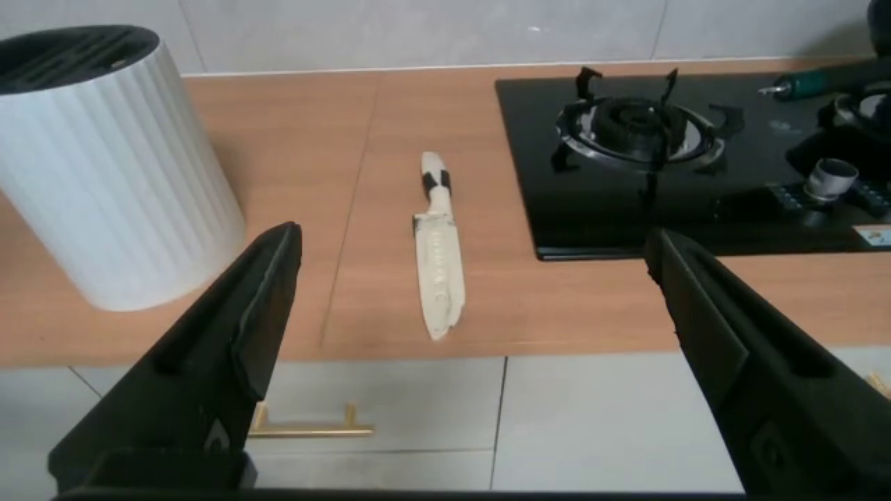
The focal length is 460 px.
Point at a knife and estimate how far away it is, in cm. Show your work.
Pixel: (440, 270)
Edge pixels: (416, 247), (458, 243)
Span in pixels = sqrt((458 - 416)**2 + (247 - 243)**2) = 42 px
Real span ~ 4.0 cm
Distance from the camera = focal length * real span / span in pixels = 460 * 4.0 / 42 = 43.8 cm
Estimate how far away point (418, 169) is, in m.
0.551
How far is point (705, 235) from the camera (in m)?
0.461
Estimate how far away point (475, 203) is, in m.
0.500
